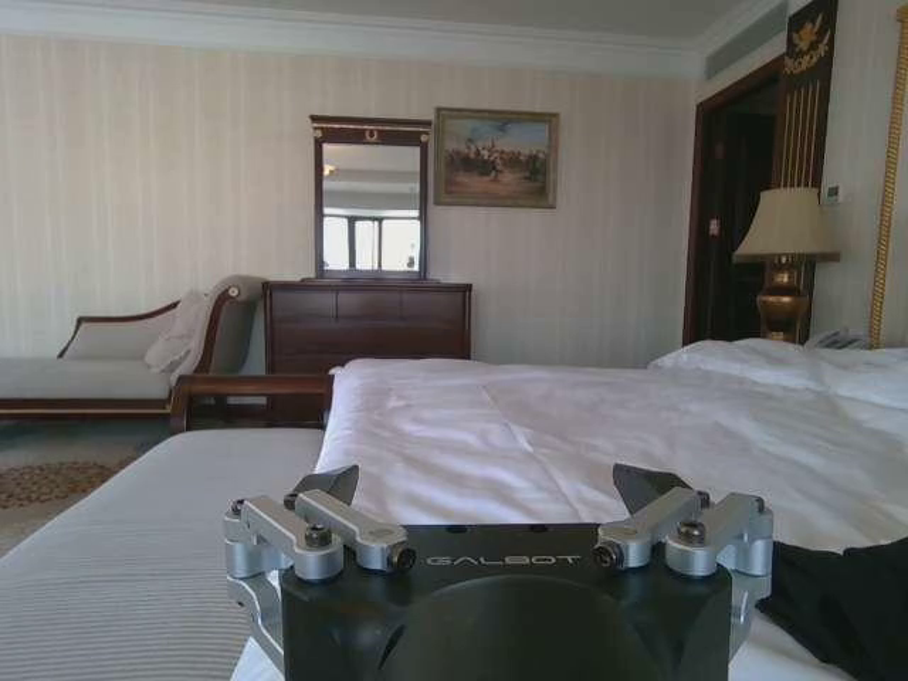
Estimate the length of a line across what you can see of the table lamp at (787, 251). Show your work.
Actual size ≈ 58.0 cm
Edge pixels: (760, 313), (815, 189)
Apparent size = √((815 − 760)² + (313 − 189)²) = 136 px
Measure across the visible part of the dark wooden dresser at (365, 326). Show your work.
Actual size ≈ 112.7 cm
Edge pixels: (266, 326), (468, 326)
Apparent size = 468 − 266 = 202 px
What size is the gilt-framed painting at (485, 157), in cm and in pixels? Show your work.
Actual size ≈ 78.5 cm
Edge pixels: (436, 156), (556, 160)
Apparent size = √((556 − 436)² + (160 − 156)²) = 120 px
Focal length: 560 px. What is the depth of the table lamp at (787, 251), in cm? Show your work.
Depth = focal length × actual size ÷ apparent size = 560 × 58.0 ÷ 136 = 238.8 cm
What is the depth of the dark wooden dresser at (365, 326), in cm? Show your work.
Depth = focal length × actual size ÷ apparent size = 560 × 112.7 ÷ 202 = 312.4 cm
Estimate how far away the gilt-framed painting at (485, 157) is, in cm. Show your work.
Depth = focal length × actual size ÷ apparent size = 560 × 78.5 ÷ 120 = 366.3 cm
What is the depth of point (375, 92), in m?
3.472
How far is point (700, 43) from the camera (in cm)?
357.9
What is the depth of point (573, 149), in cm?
365.3
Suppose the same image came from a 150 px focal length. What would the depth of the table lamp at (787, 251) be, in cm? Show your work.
Depth = focal length × actual size ÷ apparent size = 150 × 58.0 ÷ 136 = 64.0 cm
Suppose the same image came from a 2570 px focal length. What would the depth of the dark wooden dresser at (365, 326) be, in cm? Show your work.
Depth = focal length × actual size ÷ apparent size = 2570 × 112.7 ÷ 202 = 1433.9 cm
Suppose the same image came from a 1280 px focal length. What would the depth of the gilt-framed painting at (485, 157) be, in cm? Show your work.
Depth = focal length × actual size ÷ apparent size = 1280 × 78.5 ÷ 120 = 837.3 cm
